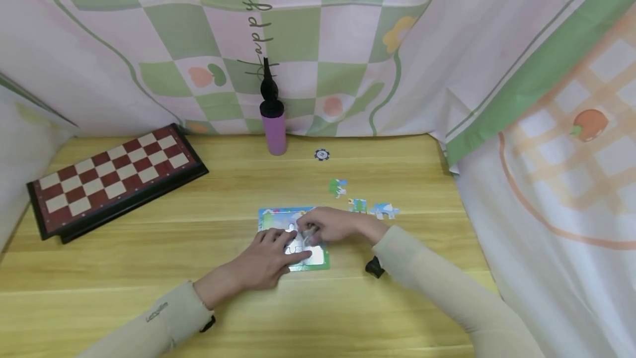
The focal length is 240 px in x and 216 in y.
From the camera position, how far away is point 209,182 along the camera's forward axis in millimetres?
580

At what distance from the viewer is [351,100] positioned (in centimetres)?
49.3

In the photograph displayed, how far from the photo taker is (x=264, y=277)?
407mm

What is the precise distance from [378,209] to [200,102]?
0.473m

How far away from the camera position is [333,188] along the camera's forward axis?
0.578 metres

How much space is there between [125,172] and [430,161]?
28.84 inches

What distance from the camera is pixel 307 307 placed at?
1.479 feet

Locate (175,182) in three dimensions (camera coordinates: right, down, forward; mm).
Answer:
(-301, 9, 545)

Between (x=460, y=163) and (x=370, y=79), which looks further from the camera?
(x=460, y=163)

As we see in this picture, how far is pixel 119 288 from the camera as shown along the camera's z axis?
17.93 inches

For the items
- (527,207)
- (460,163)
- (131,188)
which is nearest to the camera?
(527,207)

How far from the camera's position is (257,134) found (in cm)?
66.1

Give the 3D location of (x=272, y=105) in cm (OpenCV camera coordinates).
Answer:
(-6.6, -16.1, 47.0)

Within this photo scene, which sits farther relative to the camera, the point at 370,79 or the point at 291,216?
the point at 291,216

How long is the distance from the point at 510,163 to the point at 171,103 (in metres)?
0.699

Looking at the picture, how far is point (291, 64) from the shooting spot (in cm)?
41.0

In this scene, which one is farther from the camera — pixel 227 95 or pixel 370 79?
pixel 227 95

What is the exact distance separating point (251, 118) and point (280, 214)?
0.267 m

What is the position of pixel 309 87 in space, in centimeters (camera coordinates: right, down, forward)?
(0.7, -19.3, 45.3)

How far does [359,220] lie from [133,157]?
527 mm

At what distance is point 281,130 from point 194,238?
323 millimetres

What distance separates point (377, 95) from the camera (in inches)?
20.22

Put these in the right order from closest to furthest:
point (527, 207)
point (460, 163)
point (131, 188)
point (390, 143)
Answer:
point (527, 207) → point (131, 188) → point (460, 163) → point (390, 143)
